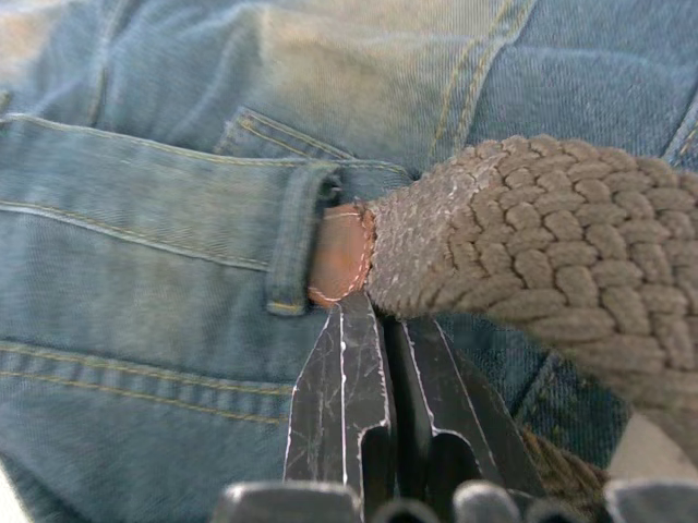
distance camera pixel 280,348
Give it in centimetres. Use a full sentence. Seen from the camera, pixel 280,348 lies at a depth of 12.8 cm.
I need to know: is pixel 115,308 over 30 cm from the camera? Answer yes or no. no
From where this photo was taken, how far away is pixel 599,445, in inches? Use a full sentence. The distance from the camera to pixel 599,445 is 3.9 in.
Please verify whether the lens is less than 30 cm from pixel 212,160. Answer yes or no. yes
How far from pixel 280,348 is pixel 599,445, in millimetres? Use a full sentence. Measured point to point, pixel 599,445 and pixel 280,348 are 86 mm apart.
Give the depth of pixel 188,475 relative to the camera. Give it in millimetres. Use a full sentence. The z-distance from the camera to pixel 188,475 is 125 mm.
